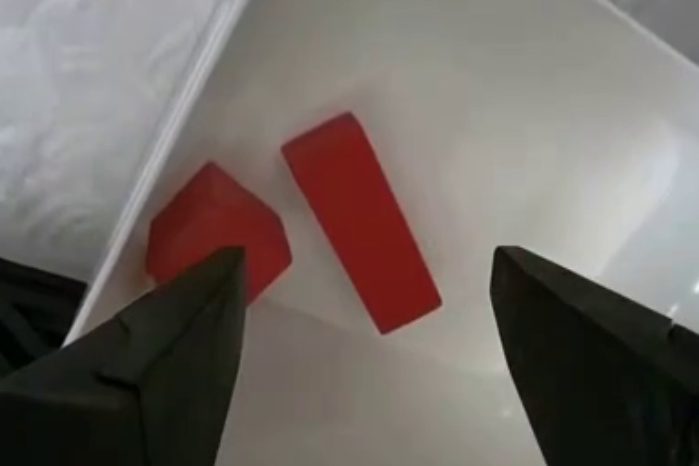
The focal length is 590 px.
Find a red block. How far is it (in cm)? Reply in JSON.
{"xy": [332, 157], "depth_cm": 18.7}
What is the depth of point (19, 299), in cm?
17.6
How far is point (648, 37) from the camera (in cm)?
20.1
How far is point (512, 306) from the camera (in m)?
0.10
